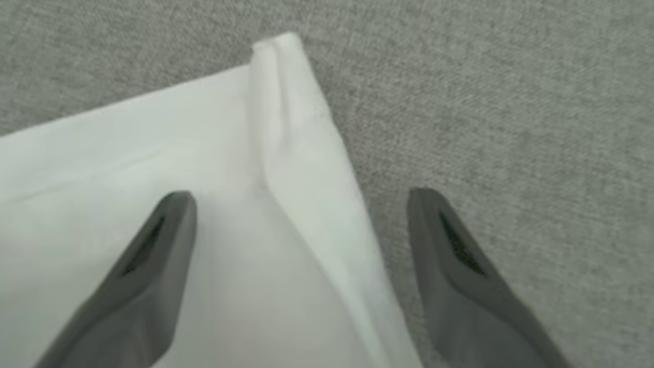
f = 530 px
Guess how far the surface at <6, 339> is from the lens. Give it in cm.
10.6 cm.
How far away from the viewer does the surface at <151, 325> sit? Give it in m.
0.081 m.
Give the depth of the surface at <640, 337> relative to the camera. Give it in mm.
125 mm.
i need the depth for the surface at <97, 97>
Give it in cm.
11.5 cm.
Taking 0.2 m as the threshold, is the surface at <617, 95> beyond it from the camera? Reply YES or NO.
NO.
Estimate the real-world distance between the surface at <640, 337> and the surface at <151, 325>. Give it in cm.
10.7 cm.
